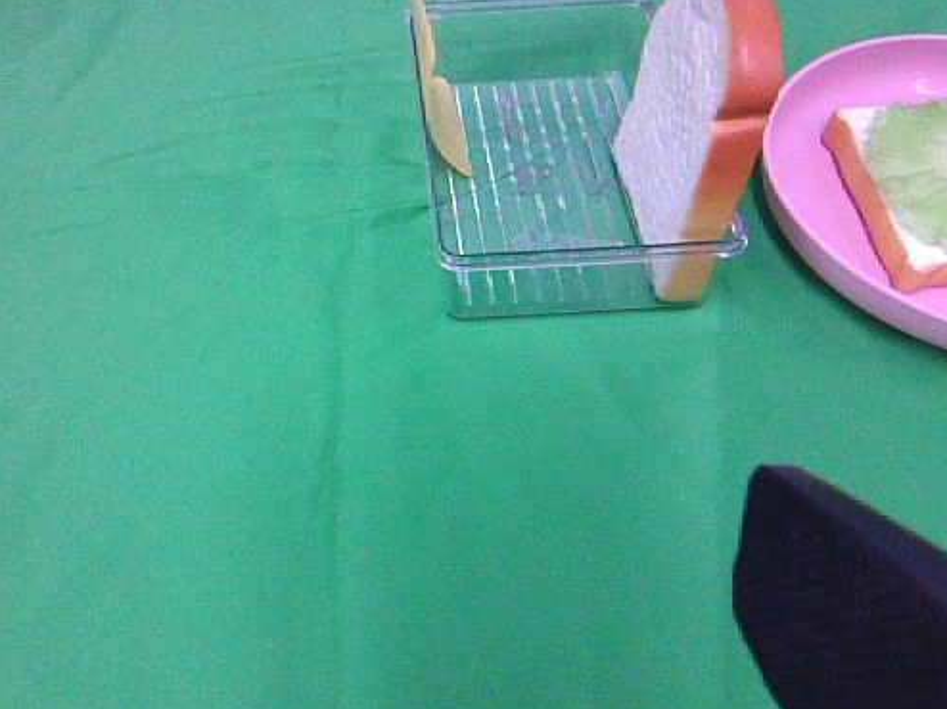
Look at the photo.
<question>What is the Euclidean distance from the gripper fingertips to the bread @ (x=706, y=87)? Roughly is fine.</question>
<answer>31 cm.</answer>
